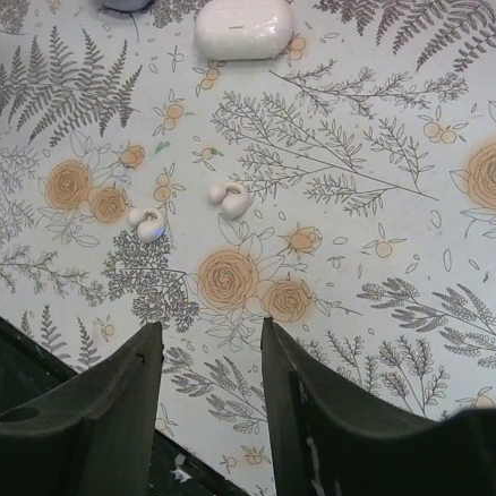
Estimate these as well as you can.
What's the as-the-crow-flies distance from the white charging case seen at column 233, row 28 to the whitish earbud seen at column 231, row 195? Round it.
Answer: About 11 cm
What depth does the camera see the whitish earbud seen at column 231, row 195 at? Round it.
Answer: About 29 cm
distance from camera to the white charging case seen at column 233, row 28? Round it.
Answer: About 28 cm
